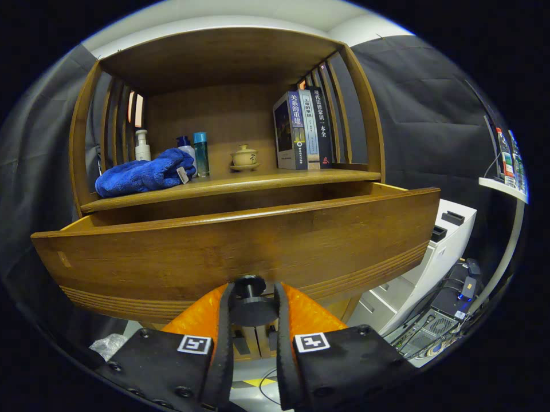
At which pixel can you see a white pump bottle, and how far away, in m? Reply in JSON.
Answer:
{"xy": [143, 146], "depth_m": 0.427}

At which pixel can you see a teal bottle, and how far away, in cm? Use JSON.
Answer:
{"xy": [201, 152], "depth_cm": 50.0}

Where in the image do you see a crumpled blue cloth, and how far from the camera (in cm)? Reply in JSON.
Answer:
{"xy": [144, 173], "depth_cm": 25.1}

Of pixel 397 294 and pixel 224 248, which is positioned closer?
pixel 224 248

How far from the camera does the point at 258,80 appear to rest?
0.533 meters

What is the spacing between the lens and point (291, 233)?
0.530 ft

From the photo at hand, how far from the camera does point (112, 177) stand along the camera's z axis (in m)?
0.253

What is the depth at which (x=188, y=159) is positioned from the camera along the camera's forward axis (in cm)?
39.3

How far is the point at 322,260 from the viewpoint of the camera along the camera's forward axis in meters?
0.180

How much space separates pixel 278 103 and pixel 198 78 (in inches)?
11.23

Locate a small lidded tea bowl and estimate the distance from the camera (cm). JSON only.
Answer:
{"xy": [244, 158], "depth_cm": 53.2}

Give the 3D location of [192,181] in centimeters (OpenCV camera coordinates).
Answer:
(-17.6, -6.2, 37.2)

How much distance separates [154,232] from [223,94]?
0.639 metres

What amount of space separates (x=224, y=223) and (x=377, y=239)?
175 millimetres

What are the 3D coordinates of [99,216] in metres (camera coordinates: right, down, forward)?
(-0.314, 0.016, 0.227)

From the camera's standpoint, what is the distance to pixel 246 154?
530mm

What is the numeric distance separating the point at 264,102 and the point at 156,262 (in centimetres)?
67.0

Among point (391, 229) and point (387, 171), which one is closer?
point (391, 229)

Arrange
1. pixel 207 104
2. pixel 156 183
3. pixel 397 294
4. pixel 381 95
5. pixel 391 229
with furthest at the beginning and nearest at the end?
1. pixel 381 95
2. pixel 207 104
3. pixel 397 294
4. pixel 156 183
5. pixel 391 229

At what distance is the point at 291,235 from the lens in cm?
16.2

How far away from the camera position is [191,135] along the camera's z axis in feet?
1.818

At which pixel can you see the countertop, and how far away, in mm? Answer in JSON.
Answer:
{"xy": [284, 178], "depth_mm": 282}
